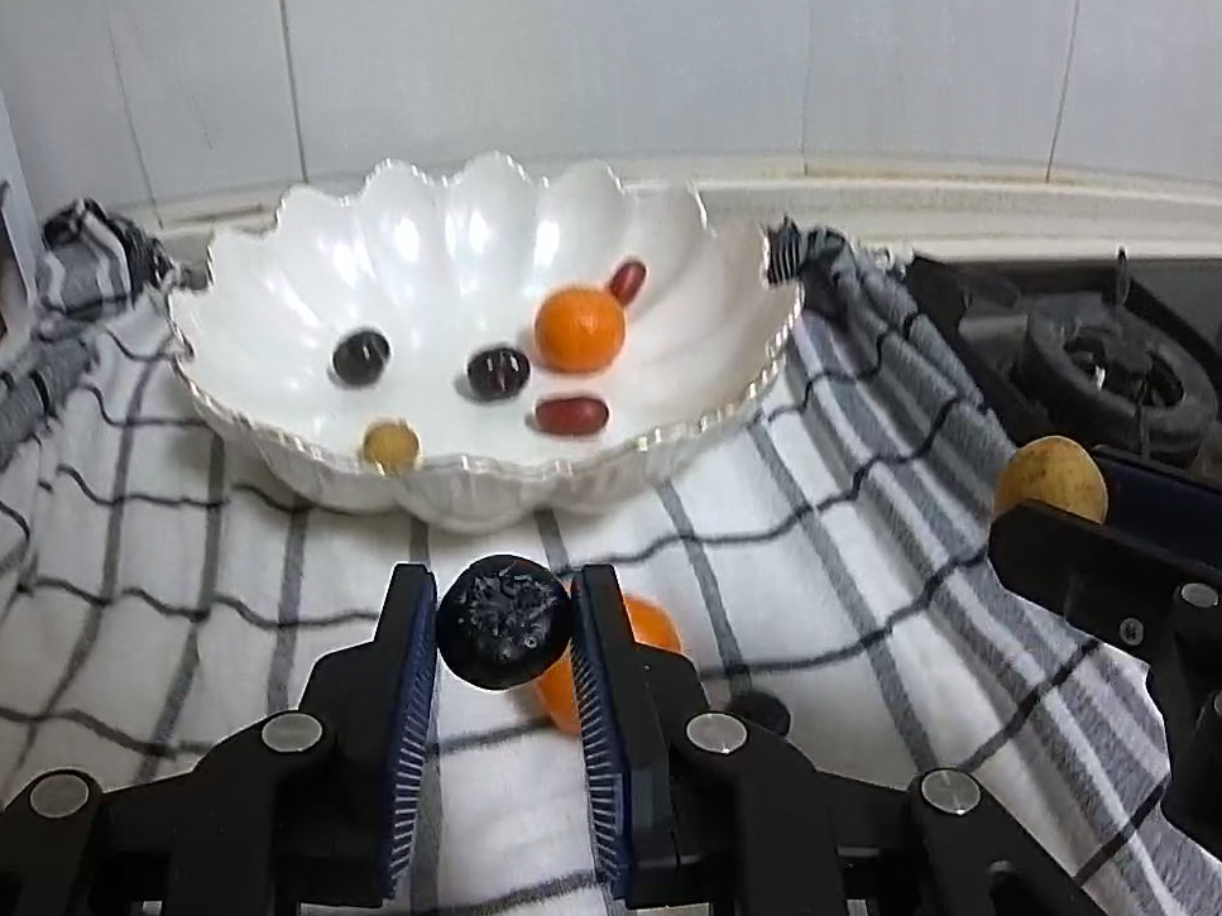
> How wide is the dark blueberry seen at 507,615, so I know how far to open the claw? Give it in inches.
0.9
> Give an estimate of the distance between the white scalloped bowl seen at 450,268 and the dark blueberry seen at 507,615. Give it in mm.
345
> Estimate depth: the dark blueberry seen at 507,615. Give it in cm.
11.7
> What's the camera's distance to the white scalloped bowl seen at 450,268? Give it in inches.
17.5
